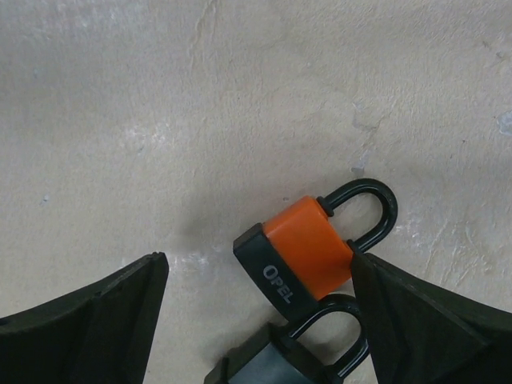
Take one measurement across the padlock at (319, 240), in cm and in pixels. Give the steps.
True span ≈ 7.3 cm
Edge pixels: (258, 287), (389, 188)
Span in the image = √((389 - 258)² + (287 - 188)²) = 164 px
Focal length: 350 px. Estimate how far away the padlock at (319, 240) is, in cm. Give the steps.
Distance = focal length × true span / span in the image = 350 × 7.3 / 164 = 15.6 cm
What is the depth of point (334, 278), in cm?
15.3
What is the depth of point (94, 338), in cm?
8.5
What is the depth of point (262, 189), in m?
0.164
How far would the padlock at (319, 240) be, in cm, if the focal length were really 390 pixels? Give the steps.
Distance = focal length × true span / span in the image = 390 × 7.3 / 164 = 17.4 cm
